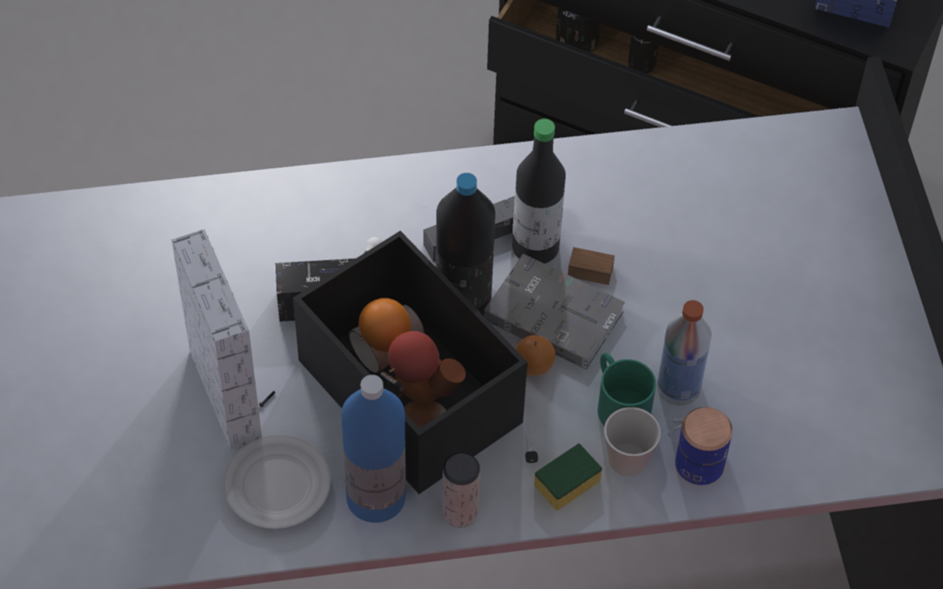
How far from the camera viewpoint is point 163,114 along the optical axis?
15.149 feet

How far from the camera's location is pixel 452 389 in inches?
123.35

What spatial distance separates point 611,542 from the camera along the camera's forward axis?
4048 mm

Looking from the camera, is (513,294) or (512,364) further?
(513,294)

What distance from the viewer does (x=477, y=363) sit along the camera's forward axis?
10.625 ft

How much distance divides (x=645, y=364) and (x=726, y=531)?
2.839 feet

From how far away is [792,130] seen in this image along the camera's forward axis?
356.9 centimetres

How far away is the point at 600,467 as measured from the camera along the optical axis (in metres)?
3.151

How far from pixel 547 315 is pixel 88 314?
71.5 centimetres

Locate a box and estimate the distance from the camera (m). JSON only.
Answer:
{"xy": [217, 338], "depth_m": 2.961}

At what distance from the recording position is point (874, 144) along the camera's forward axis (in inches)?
139.04

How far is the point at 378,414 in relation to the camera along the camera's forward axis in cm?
292.6

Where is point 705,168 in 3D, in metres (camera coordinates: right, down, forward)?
(0.384, -0.206, 3.520)

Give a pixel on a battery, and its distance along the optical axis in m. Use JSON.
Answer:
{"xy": [392, 381], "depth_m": 3.175}

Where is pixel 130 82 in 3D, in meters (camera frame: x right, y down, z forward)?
(-0.744, -0.463, 4.667)

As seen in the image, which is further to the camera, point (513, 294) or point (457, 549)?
point (513, 294)

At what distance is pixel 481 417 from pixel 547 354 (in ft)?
0.595

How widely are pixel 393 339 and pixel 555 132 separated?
46.72 inches
